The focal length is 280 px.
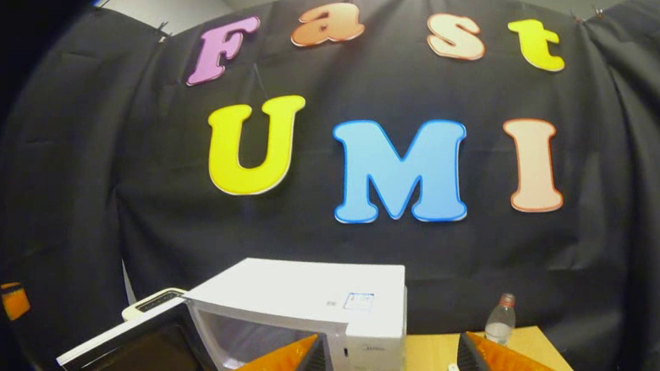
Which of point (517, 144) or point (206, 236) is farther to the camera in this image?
point (206, 236)

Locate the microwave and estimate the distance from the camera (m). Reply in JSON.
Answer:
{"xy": [318, 320], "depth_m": 0.344}

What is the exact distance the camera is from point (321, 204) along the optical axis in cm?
71.6

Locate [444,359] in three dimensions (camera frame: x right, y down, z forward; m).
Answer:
(0.247, 0.455, 0.460)

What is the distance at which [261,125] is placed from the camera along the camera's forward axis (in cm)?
76.1

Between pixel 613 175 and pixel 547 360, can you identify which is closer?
pixel 547 360

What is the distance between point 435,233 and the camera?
648 mm

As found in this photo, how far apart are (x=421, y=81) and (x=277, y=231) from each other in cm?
61.8

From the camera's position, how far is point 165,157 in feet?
2.697

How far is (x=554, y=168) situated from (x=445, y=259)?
1.458 ft

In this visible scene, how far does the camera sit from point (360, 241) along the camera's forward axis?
0.691 metres

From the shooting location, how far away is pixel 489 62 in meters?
0.639

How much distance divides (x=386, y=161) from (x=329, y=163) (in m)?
0.148

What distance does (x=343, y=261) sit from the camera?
698mm

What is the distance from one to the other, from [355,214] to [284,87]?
47.1 centimetres

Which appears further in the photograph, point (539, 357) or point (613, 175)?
point (613, 175)

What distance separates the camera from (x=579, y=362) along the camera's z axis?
1.271 feet

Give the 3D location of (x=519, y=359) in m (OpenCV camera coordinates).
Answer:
(0.082, 0.088, 0.074)
